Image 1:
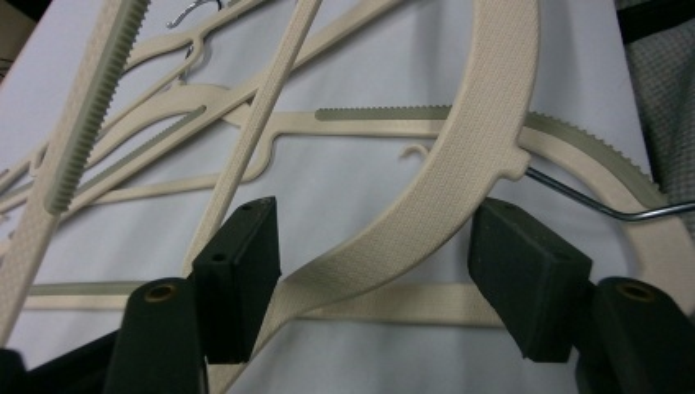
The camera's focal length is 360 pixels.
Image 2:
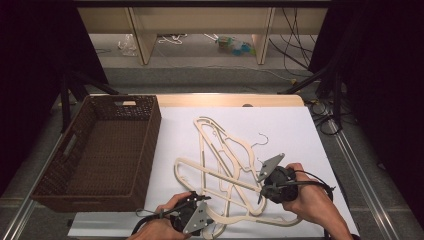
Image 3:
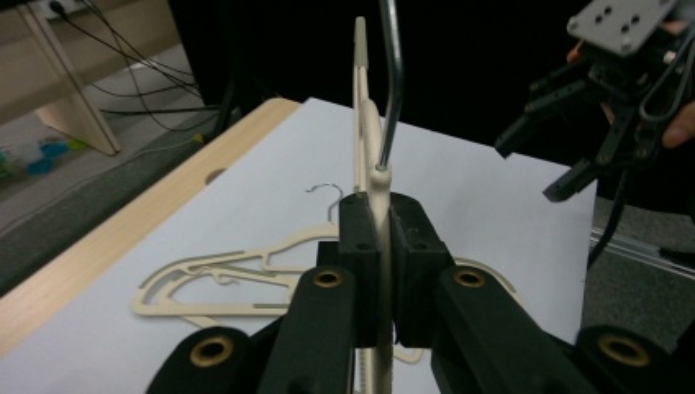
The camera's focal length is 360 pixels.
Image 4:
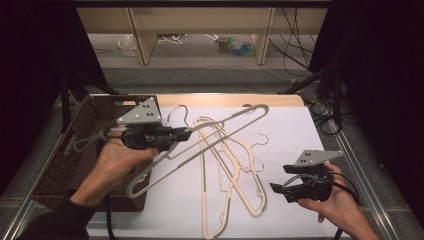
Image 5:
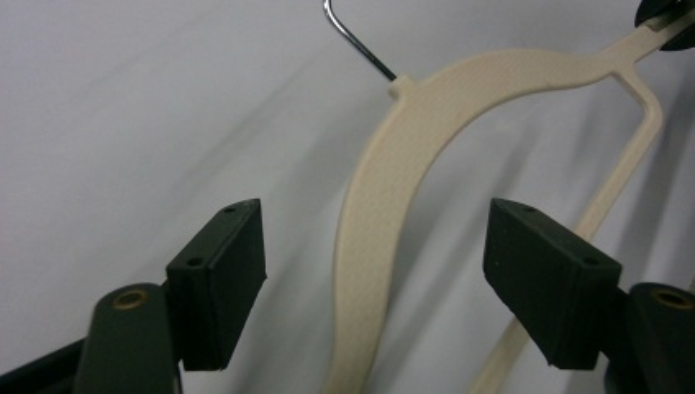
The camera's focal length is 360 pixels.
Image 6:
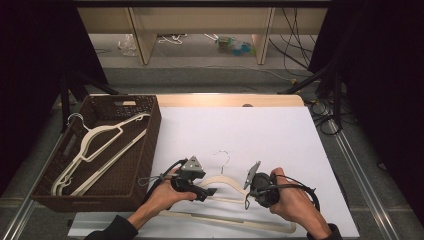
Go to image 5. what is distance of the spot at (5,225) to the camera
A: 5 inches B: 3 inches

A: 5 inches

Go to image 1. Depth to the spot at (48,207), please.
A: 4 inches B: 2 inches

A: 4 inches

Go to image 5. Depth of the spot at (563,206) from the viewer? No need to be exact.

6 inches.

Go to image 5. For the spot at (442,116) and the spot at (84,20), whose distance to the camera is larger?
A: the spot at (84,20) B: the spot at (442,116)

A: the spot at (84,20)

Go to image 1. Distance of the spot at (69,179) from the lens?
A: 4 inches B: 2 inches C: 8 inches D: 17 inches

A: 4 inches

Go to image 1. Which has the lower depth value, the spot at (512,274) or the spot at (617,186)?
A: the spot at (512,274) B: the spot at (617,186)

A: the spot at (512,274)

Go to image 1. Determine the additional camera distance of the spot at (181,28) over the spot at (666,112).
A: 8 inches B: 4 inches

B: 4 inches

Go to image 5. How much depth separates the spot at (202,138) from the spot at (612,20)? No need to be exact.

4 inches.

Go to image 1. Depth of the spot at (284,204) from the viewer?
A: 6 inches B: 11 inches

A: 6 inches

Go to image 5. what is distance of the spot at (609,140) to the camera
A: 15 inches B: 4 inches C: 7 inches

C: 7 inches

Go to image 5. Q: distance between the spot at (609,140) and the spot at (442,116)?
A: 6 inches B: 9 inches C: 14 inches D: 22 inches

A: 6 inches

